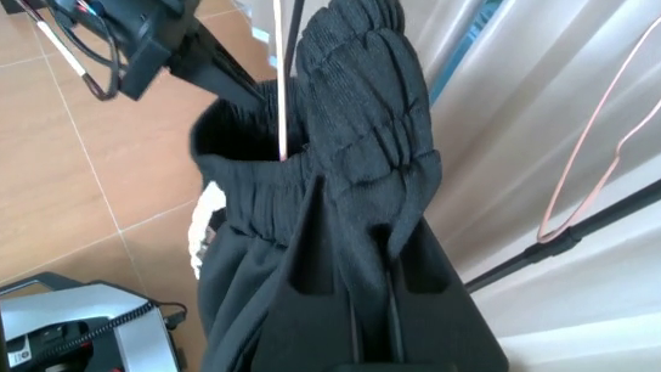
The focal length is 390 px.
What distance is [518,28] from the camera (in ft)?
2.275

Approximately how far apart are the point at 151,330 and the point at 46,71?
1061 millimetres

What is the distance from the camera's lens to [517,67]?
74.9 centimetres

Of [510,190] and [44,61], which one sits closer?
[510,190]

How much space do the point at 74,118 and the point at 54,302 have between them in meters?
0.704

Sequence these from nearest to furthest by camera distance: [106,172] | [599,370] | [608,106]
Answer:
[608,106] < [599,370] < [106,172]

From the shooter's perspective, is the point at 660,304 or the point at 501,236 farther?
the point at 501,236

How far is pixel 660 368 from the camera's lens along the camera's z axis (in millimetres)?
783

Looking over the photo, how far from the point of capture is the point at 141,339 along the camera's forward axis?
33.49 inches

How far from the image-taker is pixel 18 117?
1244 mm

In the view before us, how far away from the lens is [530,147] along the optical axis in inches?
32.34

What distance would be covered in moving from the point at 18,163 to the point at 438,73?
1.264m

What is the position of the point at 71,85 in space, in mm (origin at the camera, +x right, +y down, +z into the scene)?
(-912, -352, 1339)

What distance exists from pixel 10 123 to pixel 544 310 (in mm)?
1700

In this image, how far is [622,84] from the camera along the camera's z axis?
603 mm

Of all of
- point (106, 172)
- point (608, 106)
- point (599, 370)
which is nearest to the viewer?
point (608, 106)

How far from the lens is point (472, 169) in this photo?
1024 mm

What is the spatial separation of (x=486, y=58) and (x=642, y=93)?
0.912 ft

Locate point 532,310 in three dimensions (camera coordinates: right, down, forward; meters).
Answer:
(0.550, 0.339, 1.056)

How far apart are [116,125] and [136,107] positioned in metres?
0.100

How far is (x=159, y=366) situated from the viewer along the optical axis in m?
0.835

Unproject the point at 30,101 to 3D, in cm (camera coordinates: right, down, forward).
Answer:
(-101.0, -28.5, 127.9)

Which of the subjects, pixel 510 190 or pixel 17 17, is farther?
pixel 17 17
